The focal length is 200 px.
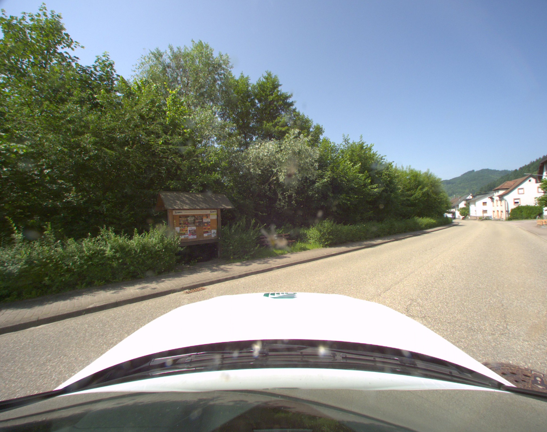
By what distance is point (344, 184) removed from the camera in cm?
1465

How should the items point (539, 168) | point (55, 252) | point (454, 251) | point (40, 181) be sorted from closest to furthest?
point (55, 252) → point (40, 181) → point (454, 251) → point (539, 168)

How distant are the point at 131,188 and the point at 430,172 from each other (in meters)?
40.4

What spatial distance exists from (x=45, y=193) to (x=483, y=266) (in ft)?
43.7

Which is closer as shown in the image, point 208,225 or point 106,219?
point 106,219

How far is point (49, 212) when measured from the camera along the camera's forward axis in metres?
6.21

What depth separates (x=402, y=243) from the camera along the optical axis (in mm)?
13246

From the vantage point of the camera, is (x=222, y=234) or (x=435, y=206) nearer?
(x=222, y=234)

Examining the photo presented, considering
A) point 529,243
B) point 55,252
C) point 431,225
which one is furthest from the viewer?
point 431,225

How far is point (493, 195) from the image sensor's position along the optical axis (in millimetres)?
75706

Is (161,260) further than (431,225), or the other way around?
(431,225)

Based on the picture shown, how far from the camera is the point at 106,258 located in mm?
5083

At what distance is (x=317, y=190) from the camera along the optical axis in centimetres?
1295

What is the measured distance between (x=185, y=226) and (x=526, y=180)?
84.7m

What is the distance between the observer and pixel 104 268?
514 cm

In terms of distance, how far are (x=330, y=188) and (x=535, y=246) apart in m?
11.0

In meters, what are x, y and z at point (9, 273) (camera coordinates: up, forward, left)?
(-1.14, 4.04, 5.29)

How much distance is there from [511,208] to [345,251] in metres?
76.4

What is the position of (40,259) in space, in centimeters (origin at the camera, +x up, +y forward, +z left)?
(-95, 437, 506)

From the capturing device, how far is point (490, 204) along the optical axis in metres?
76.1

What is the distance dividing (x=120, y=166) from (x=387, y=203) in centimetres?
2234

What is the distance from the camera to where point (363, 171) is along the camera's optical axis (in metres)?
17.2

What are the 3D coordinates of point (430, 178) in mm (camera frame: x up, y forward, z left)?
(5894, 33568, -25175)
